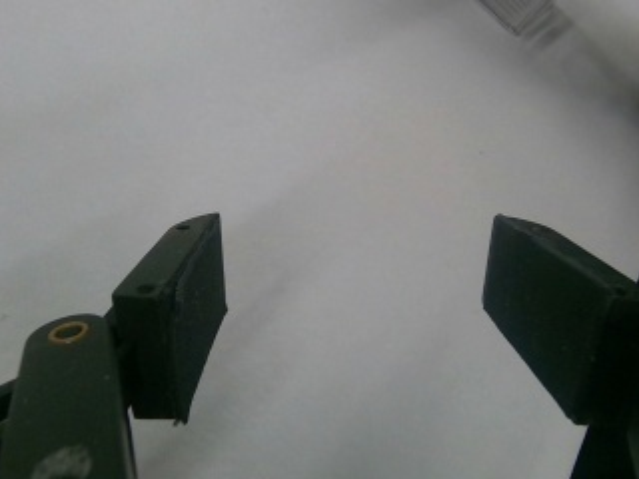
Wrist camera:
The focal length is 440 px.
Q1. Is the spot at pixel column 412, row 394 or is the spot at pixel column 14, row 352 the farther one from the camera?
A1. I'd go with the spot at pixel column 412, row 394.

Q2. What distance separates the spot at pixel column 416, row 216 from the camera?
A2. 8.1 inches from the camera.

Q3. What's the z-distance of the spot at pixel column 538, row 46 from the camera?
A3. Roughly 12.8 inches from the viewpoint.

